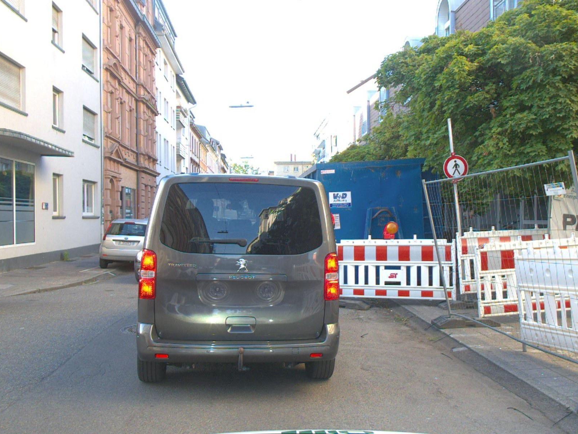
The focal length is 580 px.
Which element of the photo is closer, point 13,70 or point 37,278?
point 37,278

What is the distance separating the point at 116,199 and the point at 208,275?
2429cm

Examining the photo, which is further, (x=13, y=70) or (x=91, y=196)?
(x=91, y=196)

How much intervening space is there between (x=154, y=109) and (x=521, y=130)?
98.8 feet

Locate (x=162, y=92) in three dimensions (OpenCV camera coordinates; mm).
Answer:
(-9030, -8408, 41554)

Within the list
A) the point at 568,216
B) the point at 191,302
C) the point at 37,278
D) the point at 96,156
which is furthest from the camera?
the point at 96,156

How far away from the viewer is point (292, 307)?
4992 millimetres

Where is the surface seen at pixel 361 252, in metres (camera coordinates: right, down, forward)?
(1.29, 0.59, 10.32)

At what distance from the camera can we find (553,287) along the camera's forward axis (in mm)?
6043

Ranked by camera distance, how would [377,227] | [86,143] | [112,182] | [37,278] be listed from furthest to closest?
1. [112,182]
2. [86,143]
3. [37,278]
4. [377,227]

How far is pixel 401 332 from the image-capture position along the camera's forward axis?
8034 millimetres

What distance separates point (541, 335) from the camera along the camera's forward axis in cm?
626

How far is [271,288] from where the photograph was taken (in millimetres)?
5010

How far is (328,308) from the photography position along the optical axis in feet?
16.8

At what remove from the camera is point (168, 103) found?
45120 millimetres

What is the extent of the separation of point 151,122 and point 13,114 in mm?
19102

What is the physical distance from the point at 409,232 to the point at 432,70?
309 cm

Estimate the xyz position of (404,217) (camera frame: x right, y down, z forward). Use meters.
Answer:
(2.34, 0.01, 11.78)

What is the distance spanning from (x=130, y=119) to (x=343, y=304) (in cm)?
2923

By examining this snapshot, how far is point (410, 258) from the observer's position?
1002cm

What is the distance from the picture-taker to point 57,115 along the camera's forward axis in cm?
2075

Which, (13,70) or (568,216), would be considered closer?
(568,216)

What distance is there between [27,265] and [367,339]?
13107mm
